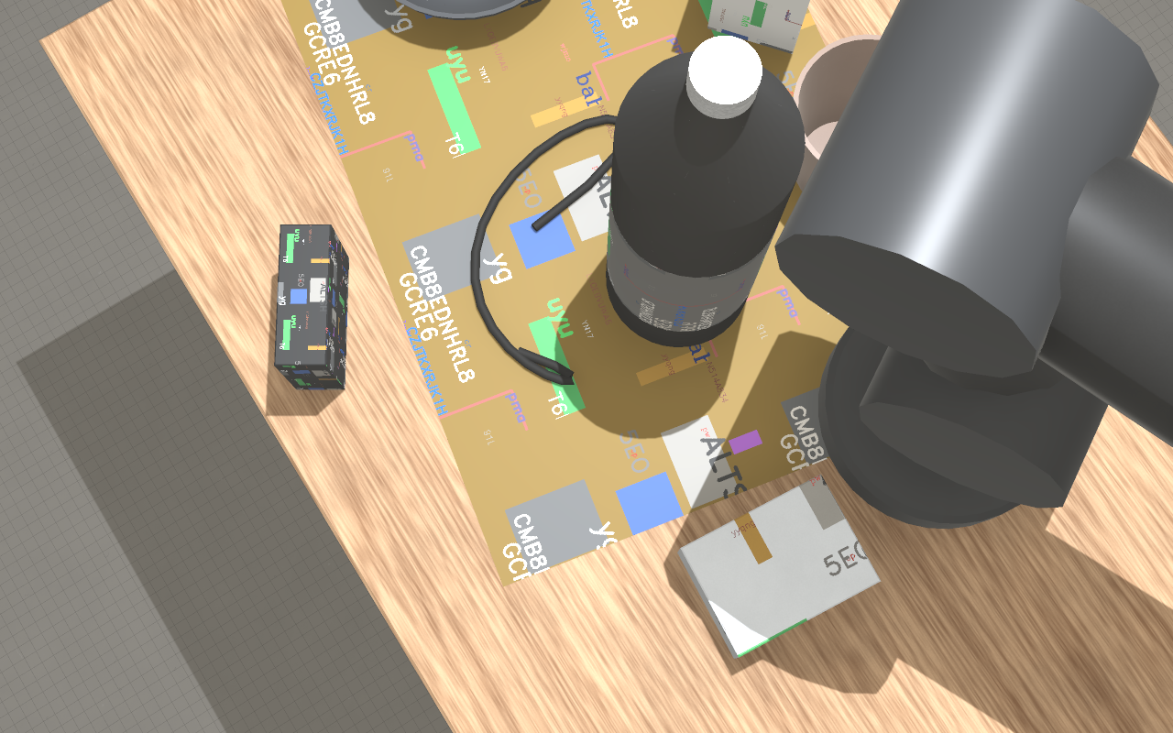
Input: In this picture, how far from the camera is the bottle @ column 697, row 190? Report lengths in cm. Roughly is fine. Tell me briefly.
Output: I'd say 66 cm.
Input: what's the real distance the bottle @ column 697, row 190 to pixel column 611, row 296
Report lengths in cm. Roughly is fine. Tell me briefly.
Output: Around 24 cm.
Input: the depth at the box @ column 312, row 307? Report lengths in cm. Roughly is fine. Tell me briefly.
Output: Roughly 84 cm from the viewpoint.
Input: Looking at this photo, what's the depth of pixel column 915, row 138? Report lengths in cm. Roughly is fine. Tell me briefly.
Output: 54 cm from the camera.
